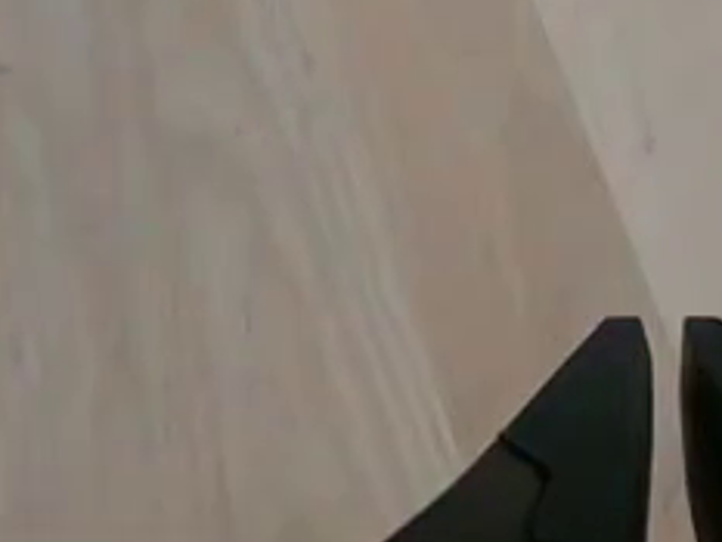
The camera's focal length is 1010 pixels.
What distance is point <704, 490> from the camera at? Answer: 3.5 inches
Judging from the image, how far is point <82, 540> from point <686, 35>? Answer: 6.5 inches
How far is point <311, 475> from where the picture was taken? Answer: 8.2 inches
How far into the scene is point <500, 94>, counting from the camera? Answer: 8.9 inches
I want to know how far point <311, 475> is from point <295, 82>. Answer: 3.6 inches
What is the Euclidean distance between point <500, 94> and point <704, 490>? Answer: 5.9 inches
